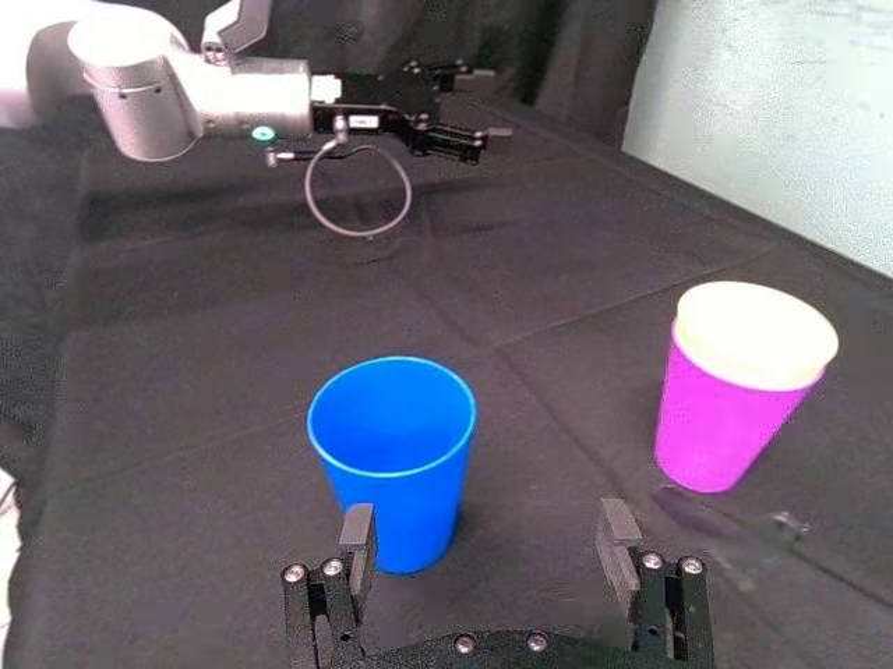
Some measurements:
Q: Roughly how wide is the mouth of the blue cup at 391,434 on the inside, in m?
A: 0.060
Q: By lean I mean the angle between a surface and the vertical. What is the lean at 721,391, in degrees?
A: 7
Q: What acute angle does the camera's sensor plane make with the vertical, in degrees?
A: 38
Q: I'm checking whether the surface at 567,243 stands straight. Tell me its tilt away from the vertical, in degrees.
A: 90
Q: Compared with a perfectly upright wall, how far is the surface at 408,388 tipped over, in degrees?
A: 8
